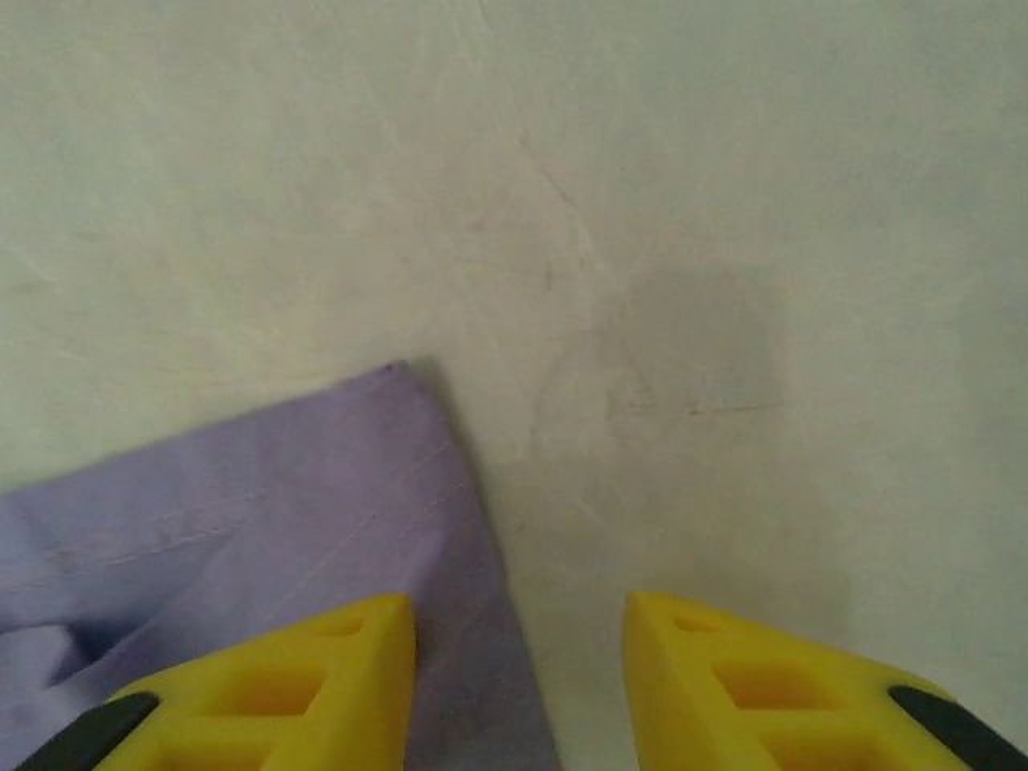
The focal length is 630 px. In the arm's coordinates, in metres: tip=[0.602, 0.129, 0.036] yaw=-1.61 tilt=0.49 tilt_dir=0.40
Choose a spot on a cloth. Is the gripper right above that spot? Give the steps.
Cloth: pixel (222, 534)
Where the gripper would land: (532, 598)
Offset right in the image ≈ -0.059 m
Offset up in the image ≈ 0.008 m
Image right, in the arm's axes = (cos(yaw), sin(yaw)) = (cos(-1.61), sin(-1.61)) = (-0.039, -0.999)
Image up, in the arm's axes = (-sin(yaw), cos(yaw)) = (0.999, -0.039)
Move = offset right · image right + offset up · image up = -0.059 · (-0.039, -0.999) + 0.008 · (0.999, -0.039) = (0.010, 0.059) m
Target = tip + move = (0.602, 0.129) + (0.010, 0.059) = (0.612, 0.188) m
Length of the move = √(0.010² + 0.059²) = 0.060 m
Lined up (within 0.02 m)? 0.060 ≥ 0.02, so no
